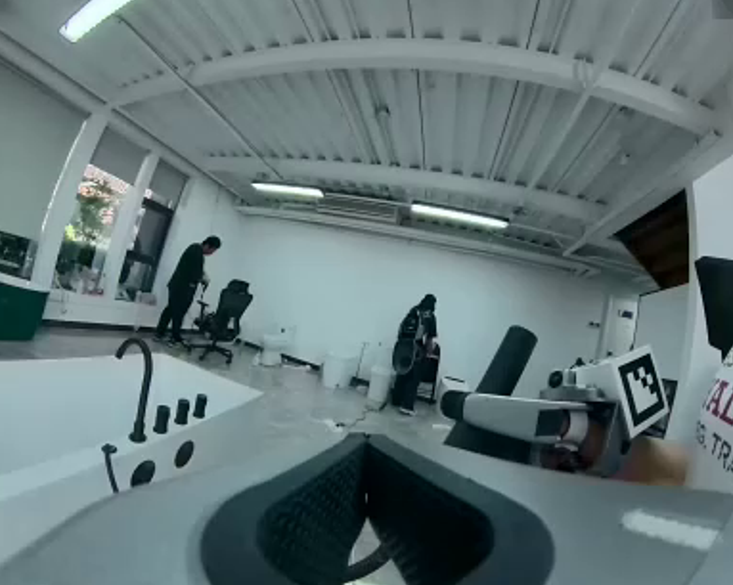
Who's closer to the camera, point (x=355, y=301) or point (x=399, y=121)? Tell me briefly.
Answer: Comparing point (x=355, y=301) and point (x=399, y=121), the smaller distance from the camera belongs to point (x=399, y=121).
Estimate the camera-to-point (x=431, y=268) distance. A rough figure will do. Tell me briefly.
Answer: From where the picture was taken, point (x=431, y=268) is about 4.5 m away.
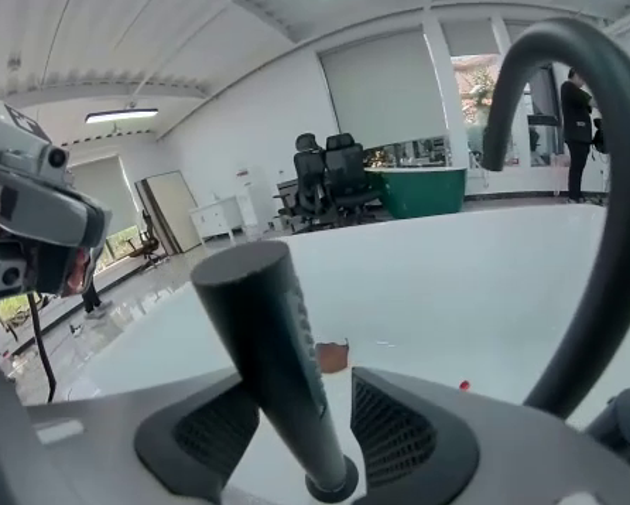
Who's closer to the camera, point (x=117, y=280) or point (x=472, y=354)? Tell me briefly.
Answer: Comparing point (x=117, y=280) and point (x=472, y=354), the smaller distance from the camera belongs to point (x=472, y=354).
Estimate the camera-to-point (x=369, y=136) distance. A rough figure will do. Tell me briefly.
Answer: From where the picture was taken, point (x=369, y=136) is about 2.9 m away.
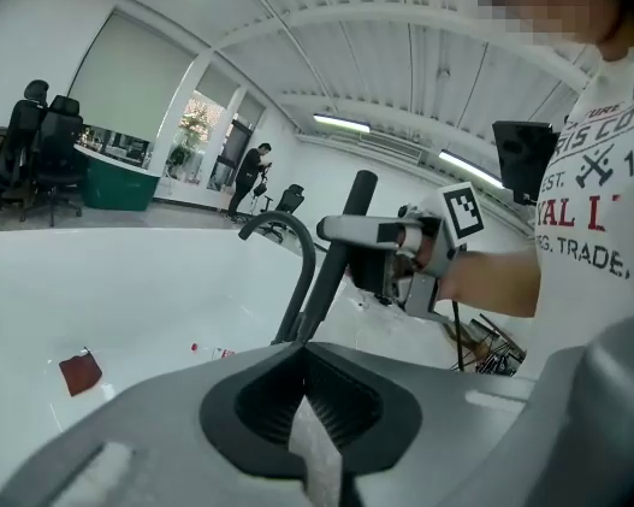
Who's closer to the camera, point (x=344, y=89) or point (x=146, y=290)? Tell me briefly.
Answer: Comparing point (x=344, y=89) and point (x=146, y=290), the smaller distance from the camera belongs to point (x=146, y=290).
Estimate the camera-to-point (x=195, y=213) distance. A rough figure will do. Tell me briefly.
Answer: From where the picture was taken, point (x=195, y=213) is about 2.8 m away.
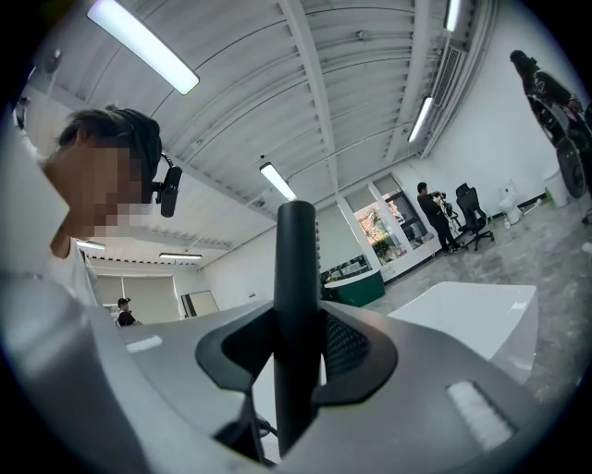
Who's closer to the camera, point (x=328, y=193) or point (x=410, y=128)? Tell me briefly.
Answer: Comparing point (x=328, y=193) and point (x=410, y=128), the smaller distance from the camera belongs to point (x=410, y=128).
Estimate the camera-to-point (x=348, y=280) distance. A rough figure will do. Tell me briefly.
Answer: From where the picture was taken, point (x=348, y=280) is about 2.8 m away.
